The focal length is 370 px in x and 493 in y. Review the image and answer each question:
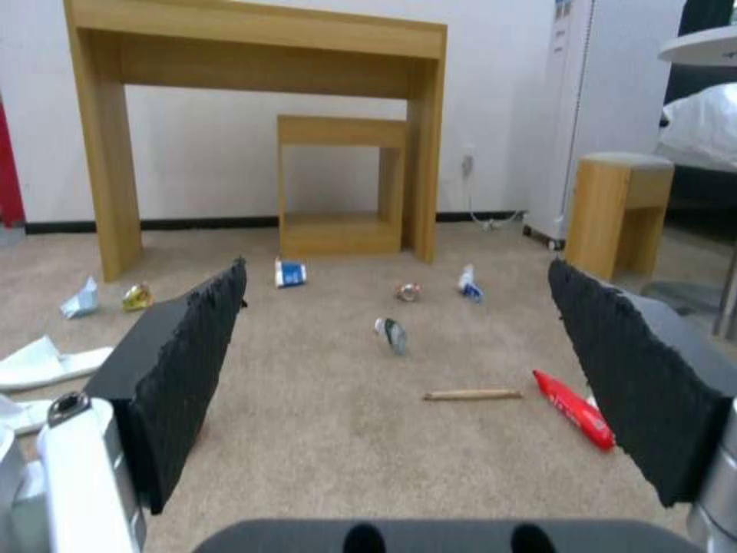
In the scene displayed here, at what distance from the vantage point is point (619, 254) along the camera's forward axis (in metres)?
1.756

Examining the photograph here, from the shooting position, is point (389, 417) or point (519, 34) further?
point (519, 34)

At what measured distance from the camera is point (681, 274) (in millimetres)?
1757

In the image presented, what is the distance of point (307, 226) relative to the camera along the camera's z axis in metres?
1.820

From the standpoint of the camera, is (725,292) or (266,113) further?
(266,113)

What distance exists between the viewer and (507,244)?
6.554 ft

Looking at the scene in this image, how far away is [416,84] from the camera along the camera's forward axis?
5.678 feet

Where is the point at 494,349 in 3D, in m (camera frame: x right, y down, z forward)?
(0.378, 0.167, 1.106)

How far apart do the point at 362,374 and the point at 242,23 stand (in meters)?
1.039

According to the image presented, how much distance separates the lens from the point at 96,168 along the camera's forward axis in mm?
1305

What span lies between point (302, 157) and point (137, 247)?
34.66 inches

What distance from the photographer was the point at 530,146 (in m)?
2.398

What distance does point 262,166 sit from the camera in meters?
2.022

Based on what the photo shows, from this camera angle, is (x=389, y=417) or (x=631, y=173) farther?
(x=631, y=173)

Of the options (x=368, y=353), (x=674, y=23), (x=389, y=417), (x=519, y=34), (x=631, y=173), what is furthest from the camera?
(x=519, y=34)

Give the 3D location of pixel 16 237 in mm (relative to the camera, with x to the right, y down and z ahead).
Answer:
(-1683, -137, 1750)

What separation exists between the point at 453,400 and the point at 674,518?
0.435 m

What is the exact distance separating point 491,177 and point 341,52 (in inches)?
46.86

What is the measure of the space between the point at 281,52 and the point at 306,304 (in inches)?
35.14

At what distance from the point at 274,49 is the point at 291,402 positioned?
123.6 centimetres

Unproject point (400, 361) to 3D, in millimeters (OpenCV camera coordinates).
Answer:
(90, 180, 1038)

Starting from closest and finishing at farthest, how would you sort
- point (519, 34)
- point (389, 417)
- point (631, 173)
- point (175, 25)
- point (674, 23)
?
point (389, 417) < point (175, 25) < point (631, 173) < point (674, 23) < point (519, 34)

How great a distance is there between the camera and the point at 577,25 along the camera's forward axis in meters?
1.753
